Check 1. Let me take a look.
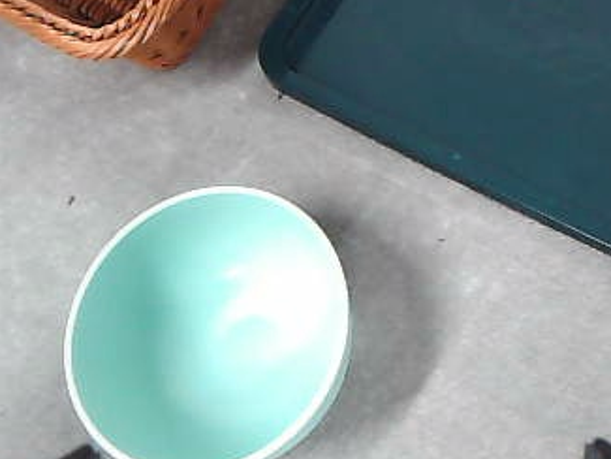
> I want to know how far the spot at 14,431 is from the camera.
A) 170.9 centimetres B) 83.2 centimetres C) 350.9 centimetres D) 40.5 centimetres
D) 40.5 centimetres
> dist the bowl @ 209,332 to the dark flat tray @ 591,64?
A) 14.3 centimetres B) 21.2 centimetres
B) 21.2 centimetres
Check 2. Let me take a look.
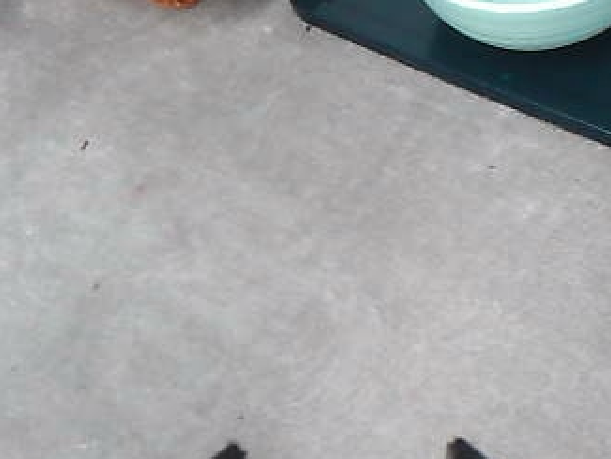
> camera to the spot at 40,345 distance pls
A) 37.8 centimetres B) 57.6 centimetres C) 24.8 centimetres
A) 37.8 centimetres
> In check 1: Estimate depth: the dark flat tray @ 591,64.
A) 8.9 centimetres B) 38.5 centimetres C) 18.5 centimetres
B) 38.5 centimetres
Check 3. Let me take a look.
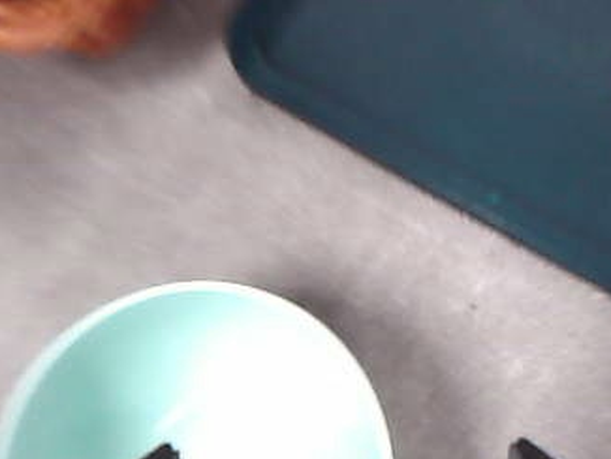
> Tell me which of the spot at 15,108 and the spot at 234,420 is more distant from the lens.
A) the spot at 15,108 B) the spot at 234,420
A) the spot at 15,108
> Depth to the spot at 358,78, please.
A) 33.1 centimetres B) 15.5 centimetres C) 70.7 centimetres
A) 33.1 centimetres
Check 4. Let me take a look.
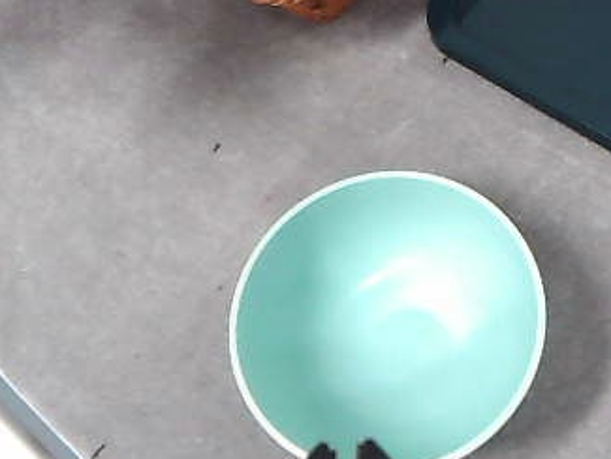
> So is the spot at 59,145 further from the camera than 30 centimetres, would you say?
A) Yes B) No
A) Yes
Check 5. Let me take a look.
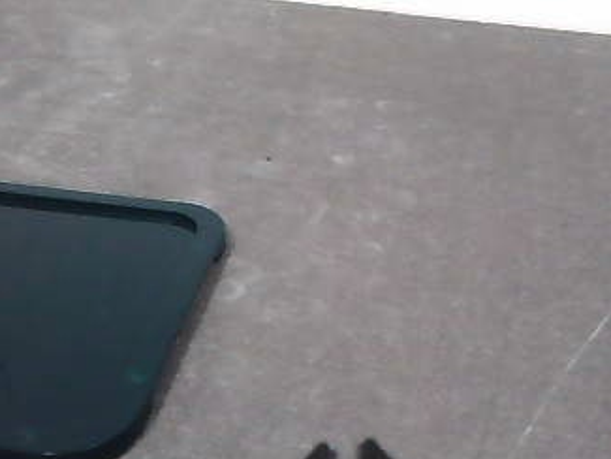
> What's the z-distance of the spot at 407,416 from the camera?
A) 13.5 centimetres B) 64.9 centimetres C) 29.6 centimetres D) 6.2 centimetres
C) 29.6 centimetres
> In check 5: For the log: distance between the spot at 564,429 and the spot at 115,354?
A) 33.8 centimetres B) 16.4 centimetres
B) 16.4 centimetres
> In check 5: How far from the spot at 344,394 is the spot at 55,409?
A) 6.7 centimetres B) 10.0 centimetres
B) 10.0 centimetres
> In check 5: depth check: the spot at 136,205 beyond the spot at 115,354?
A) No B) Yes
B) Yes
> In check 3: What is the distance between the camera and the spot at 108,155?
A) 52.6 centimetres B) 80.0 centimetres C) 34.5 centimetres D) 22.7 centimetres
C) 34.5 centimetres
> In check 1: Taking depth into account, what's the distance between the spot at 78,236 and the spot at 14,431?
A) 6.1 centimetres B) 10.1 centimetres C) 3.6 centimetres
B) 10.1 centimetres
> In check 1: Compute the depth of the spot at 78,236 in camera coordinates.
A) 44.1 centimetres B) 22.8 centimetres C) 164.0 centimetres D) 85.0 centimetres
A) 44.1 centimetres
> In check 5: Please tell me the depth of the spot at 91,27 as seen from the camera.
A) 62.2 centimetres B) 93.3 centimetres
A) 62.2 centimetres
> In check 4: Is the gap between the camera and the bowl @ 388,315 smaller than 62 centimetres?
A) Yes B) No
A) Yes
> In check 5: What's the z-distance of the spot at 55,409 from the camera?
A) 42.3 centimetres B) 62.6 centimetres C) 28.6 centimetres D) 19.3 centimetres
C) 28.6 centimetres
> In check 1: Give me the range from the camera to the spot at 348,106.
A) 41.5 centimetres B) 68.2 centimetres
A) 41.5 centimetres
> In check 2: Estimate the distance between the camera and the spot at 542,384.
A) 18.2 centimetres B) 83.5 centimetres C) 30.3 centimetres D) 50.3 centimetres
C) 30.3 centimetres
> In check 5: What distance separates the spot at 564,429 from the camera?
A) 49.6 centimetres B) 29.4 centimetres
B) 29.4 centimetres
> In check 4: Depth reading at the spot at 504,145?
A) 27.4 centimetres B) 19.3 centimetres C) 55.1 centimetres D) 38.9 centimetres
D) 38.9 centimetres
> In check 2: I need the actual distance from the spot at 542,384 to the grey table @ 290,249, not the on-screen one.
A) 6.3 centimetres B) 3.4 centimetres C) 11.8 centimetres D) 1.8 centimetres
C) 11.8 centimetres
